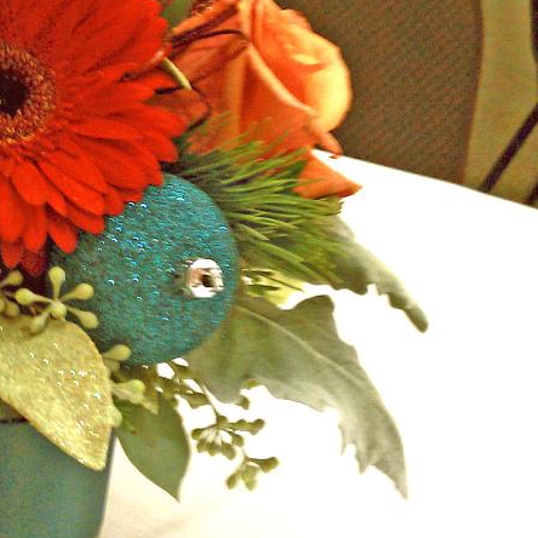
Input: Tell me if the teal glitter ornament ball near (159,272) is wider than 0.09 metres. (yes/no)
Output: no
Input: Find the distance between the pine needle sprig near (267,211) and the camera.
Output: 0.821 metres
